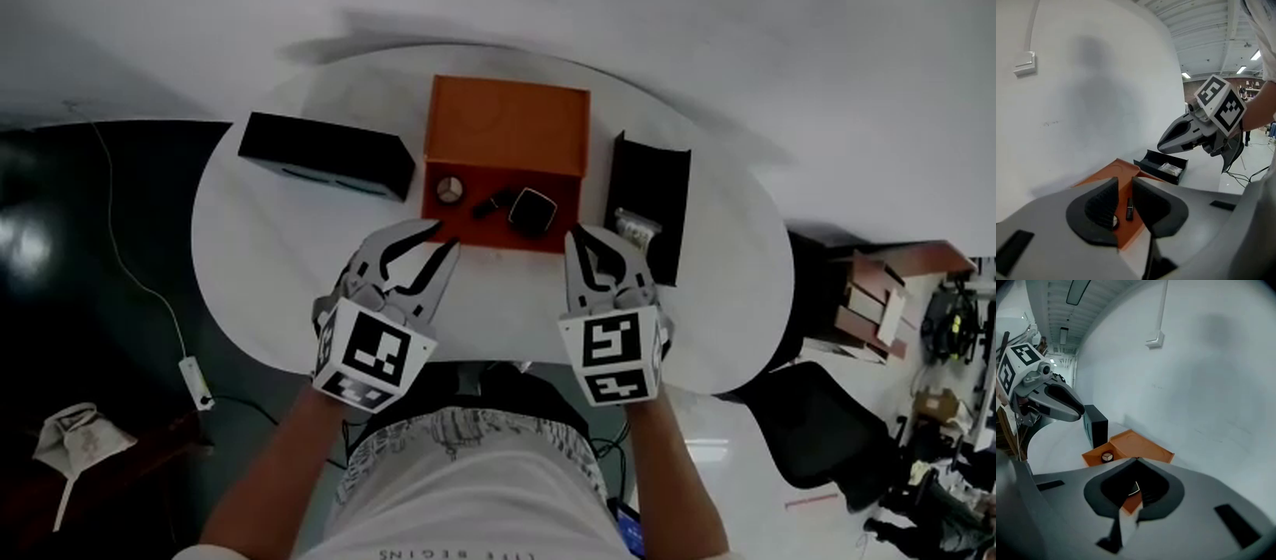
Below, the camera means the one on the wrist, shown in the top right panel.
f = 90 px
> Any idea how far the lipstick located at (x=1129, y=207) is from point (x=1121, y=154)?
About 35.3 cm
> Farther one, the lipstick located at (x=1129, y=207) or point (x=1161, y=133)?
Point (x=1161, y=133)
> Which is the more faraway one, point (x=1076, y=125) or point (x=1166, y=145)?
Point (x=1076, y=125)
